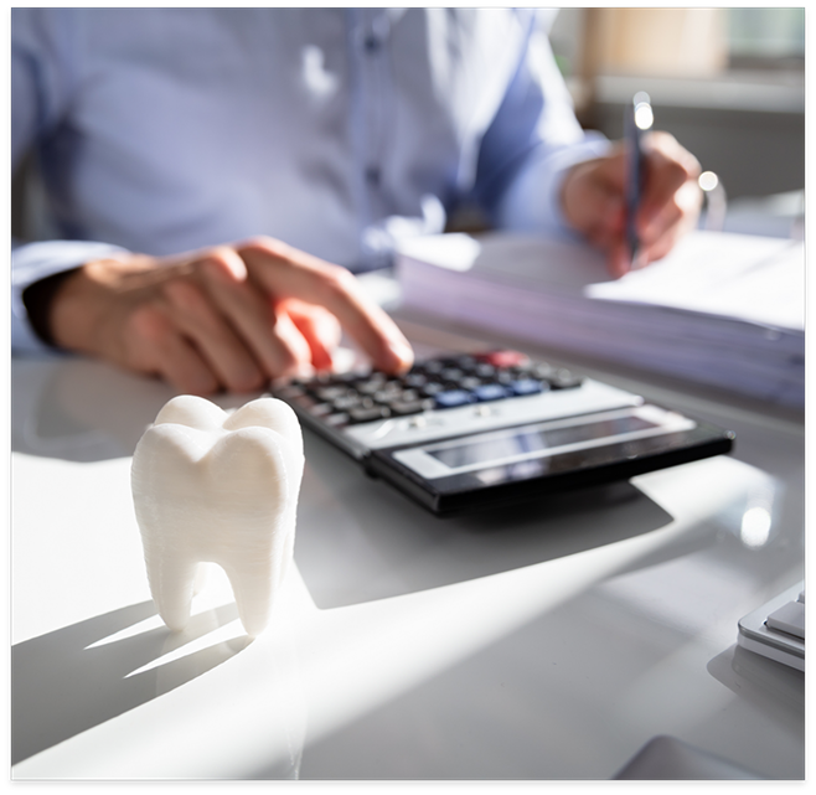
- width of the pen in scene (m): 0.010
- the black calculator major axis length (m): 0.201
- the black calculator depth from viewpoint (m): 0.516
